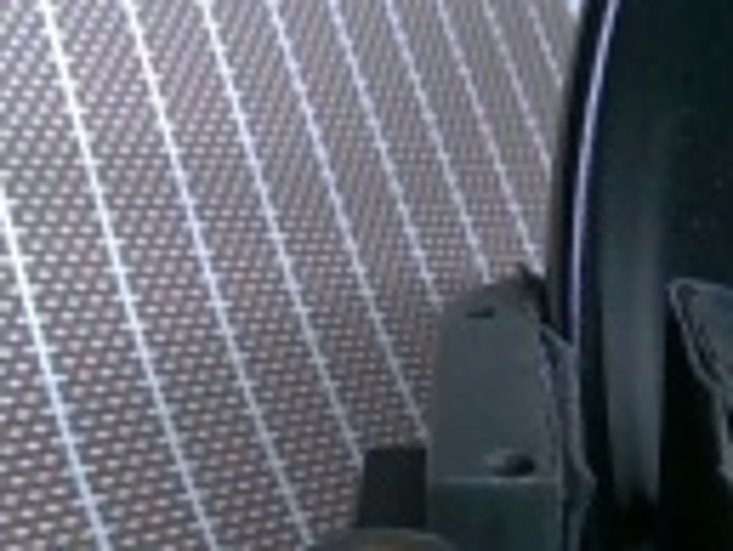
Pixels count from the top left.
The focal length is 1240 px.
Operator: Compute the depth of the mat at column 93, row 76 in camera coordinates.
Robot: About 17.0 cm.
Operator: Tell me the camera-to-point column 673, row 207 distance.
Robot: About 15.8 cm.
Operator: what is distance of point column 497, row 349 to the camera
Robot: About 9.5 cm.
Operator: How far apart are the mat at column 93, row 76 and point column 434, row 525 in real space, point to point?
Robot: About 10.9 cm.
